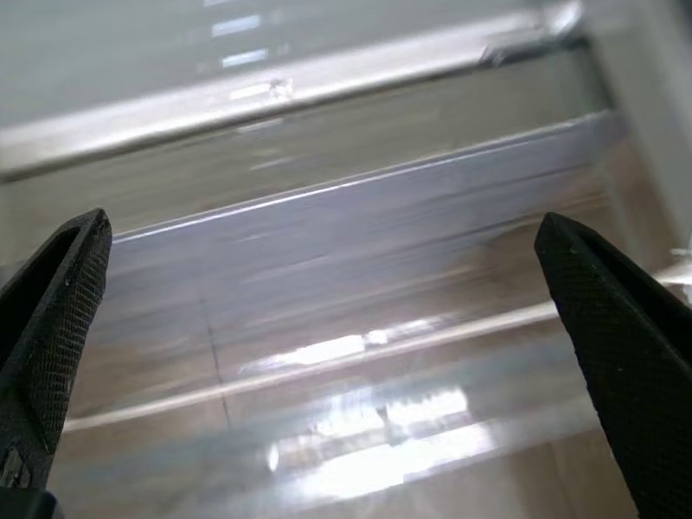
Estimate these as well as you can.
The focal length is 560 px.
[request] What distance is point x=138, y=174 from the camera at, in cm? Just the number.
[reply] 39.2
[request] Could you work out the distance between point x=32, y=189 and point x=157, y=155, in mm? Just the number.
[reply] 99
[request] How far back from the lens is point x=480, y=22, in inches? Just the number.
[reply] 15.7
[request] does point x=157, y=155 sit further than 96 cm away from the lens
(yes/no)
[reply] No.
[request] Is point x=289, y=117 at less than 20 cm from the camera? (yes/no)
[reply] No.
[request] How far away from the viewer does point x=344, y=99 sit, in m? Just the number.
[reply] 0.393
